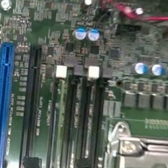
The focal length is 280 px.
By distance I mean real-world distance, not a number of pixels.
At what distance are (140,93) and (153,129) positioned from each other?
0.028 metres

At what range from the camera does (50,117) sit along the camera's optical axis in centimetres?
20.9

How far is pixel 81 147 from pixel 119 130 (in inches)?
1.20

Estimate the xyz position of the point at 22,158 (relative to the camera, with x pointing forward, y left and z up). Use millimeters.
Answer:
(205, 45, -53)

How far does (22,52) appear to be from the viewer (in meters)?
0.203

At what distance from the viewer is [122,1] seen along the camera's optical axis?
0.211 m

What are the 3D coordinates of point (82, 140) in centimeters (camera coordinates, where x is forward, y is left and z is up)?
(21.2, 0.2, -4.1)

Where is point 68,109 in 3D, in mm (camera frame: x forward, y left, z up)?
(209, 12, -18)

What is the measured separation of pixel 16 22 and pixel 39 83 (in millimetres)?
48

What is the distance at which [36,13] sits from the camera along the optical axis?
20.3 centimetres

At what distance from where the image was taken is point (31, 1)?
20.2 centimetres

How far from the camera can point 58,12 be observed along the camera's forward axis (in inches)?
8.11

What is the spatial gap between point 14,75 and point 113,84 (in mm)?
73

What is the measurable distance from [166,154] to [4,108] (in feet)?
0.394

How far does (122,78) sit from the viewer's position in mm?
216

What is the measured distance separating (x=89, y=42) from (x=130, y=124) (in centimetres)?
6.8

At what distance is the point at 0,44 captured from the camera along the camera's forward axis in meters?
0.200

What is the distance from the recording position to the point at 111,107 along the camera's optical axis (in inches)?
8.48
